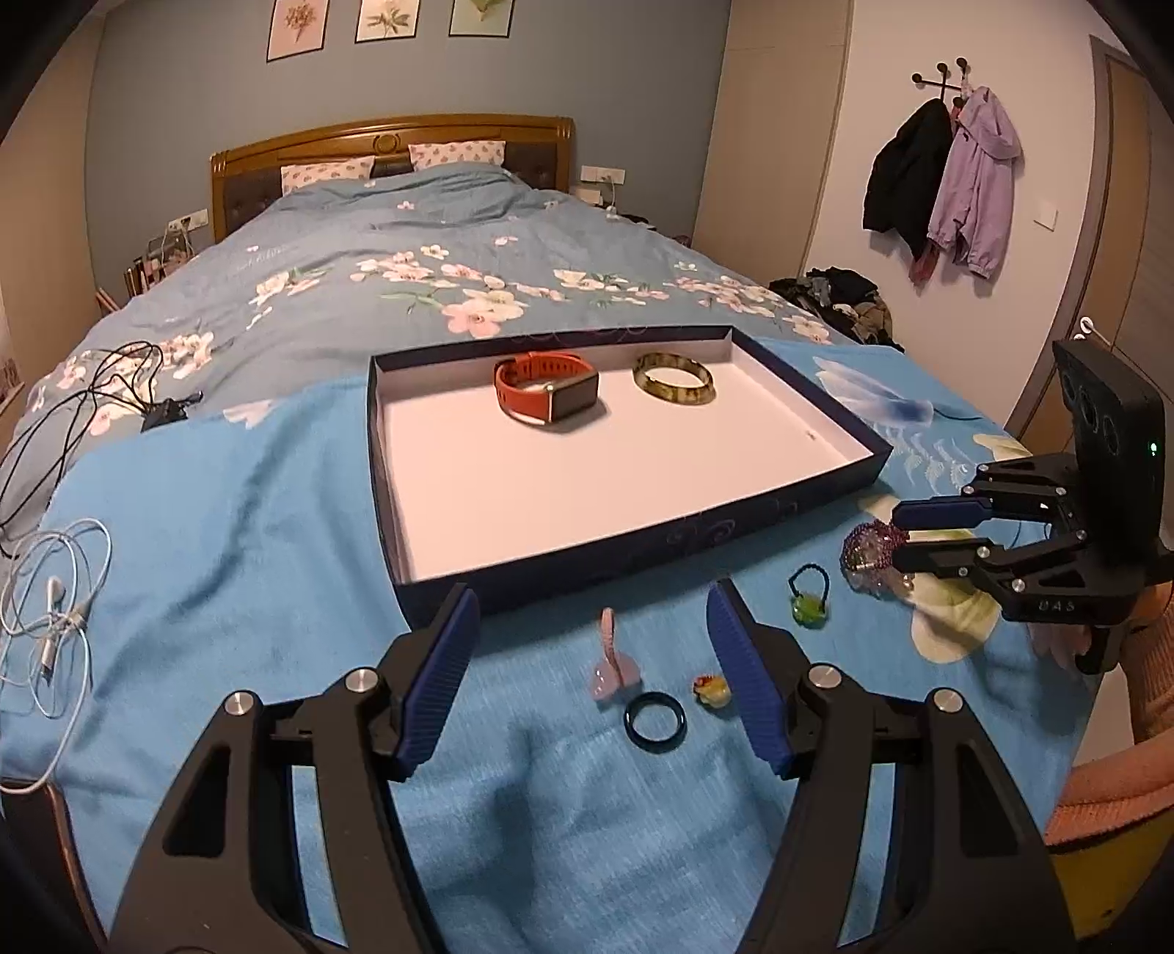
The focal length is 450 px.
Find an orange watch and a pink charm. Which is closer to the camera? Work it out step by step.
Orange watch: at (569, 392), depth: about 26.8 cm
Pink charm: at (617, 671), depth: about 14.7 cm
Compare the depths: 14.7 < 26.8
Closer: pink charm
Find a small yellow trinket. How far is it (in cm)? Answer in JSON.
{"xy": [711, 690], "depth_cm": 14.6}
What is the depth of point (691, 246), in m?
2.505
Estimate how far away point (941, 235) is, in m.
1.007
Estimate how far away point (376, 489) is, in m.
0.171
